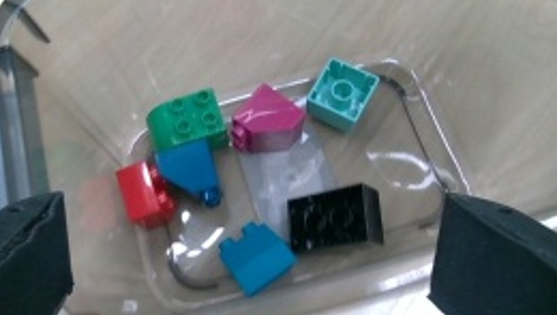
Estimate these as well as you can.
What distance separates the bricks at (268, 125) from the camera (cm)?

It's 26.6 cm away.

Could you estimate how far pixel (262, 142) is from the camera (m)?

Looks like 0.279 m.

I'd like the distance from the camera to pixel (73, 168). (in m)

0.207 m.

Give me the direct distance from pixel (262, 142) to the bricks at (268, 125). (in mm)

It's about 16 mm.

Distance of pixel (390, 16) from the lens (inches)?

Approximately 13.2 in.

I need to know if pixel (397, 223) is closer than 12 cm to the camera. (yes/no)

no

